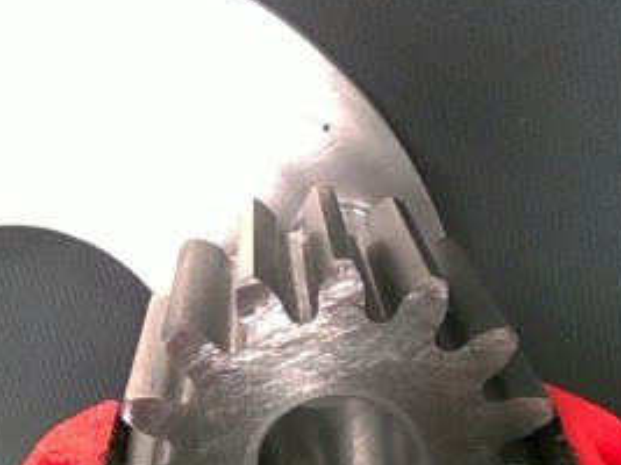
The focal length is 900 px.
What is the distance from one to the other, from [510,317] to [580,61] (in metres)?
0.041

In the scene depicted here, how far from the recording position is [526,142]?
13.6cm

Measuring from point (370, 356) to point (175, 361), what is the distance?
0.058 ft

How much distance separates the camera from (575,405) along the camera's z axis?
0.089m

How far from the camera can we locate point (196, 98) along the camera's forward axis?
0.419 ft

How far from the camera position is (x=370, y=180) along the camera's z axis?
5.17 inches

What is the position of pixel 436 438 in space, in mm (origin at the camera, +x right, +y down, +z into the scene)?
(12, 19, 85)

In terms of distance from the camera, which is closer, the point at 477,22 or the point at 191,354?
the point at 191,354

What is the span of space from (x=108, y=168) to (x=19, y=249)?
22 millimetres

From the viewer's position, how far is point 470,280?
0.092 meters

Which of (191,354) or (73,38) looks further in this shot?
(73,38)

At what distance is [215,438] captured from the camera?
0.272 ft

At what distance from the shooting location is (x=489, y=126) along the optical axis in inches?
5.32

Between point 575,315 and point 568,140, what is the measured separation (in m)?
0.028

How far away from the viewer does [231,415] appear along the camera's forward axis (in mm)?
82

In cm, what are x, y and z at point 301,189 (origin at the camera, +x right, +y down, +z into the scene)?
(-0.2, -0.6, 13.1)

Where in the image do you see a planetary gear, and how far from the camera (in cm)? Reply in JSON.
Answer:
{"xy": [338, 438], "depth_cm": 9.1}
